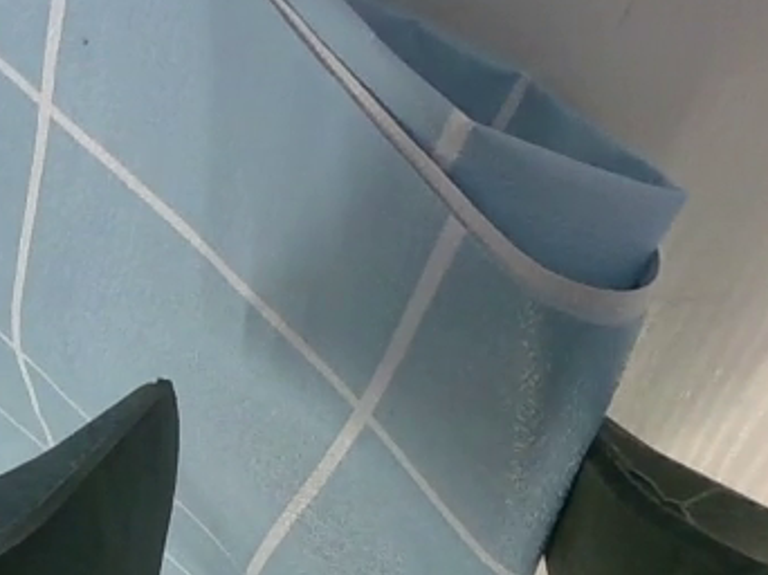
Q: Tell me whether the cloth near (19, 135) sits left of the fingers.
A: yes
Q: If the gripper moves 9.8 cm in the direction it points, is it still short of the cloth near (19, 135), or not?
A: no
